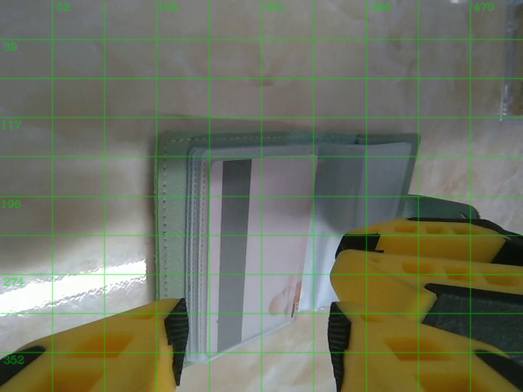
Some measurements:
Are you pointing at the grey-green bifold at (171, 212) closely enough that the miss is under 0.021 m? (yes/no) no
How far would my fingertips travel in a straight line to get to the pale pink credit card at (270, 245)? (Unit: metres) I'd put it at 0.052 m.
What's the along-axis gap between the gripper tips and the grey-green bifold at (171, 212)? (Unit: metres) Estimated 0.036 m.
